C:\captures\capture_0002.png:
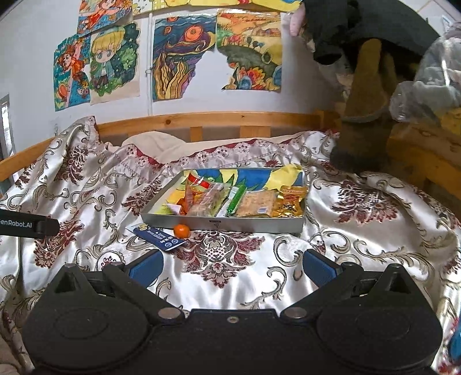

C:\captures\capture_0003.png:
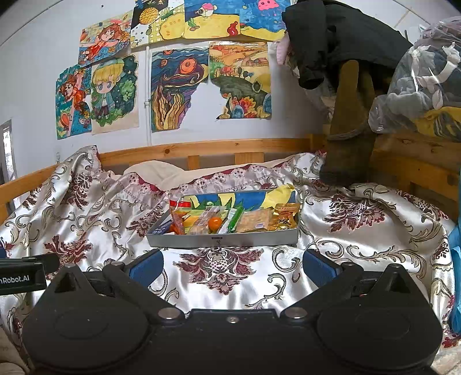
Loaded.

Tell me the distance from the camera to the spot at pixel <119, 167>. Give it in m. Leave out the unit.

0.834

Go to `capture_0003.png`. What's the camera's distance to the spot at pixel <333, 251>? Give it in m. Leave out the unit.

0.394

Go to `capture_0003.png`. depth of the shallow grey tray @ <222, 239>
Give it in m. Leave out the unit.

0.442

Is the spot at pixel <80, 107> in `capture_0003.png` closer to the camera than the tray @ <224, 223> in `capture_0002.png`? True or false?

false

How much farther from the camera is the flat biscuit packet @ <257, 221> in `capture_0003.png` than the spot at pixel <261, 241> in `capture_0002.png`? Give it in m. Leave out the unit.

0.094

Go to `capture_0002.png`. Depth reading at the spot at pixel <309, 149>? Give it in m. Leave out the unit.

0.615

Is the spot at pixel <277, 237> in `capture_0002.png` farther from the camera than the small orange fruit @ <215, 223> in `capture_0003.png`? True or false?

false

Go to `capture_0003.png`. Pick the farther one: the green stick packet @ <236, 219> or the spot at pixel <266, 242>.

green stick packet @ <236, 219>

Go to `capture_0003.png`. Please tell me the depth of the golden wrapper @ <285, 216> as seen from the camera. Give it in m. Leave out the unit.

0.469

